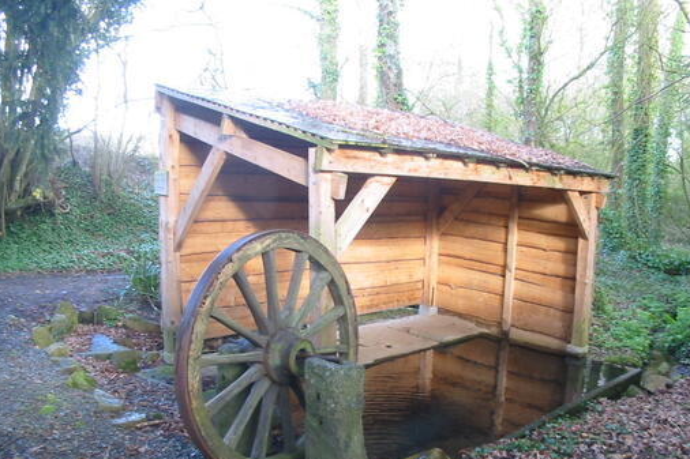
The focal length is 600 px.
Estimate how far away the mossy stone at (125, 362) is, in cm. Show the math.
Opposite edges: (110, 359), (140, 359)
Actual size ≈ 31.2 cm
Size in the image = 140 − 110 = 30 px
Depth = focal length × actual size ÷ size in the image = 600 × 31.2 ÷ 30 = 624.0 cm
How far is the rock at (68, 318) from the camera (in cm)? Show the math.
Opposite edges: (60, 301), (74, 329)
Actual size ≈ 36.9 cm
Size in the image = √((74 − 60)² + (329 − 301)²) = 31 px
Depth = focal length × actual size ÷ size in the image = 600 × 36.9 ÷ 31 = 714.2 cm
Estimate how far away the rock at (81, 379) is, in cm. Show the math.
Opposite edges: (66, 381), (96, 381)
Actual size ≈ 26.4 cm
Size in the image = 96 − 66 = 30 px
Depth = focal length × actual size ÷ size in the image = 600 × 26.4 ÷ 30 = 528.0 cm
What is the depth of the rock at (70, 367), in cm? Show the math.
Opposite edges: (53, 359), (83, 369)
Actual size ≈ 29.9 cm
Size in the image = √((83 − 53)² + (369 − 359)²) = 32 px
Depth = focal length × actual size ÷ size in the image = 600 × 29.9 ÷ 32 = 560.6 cm
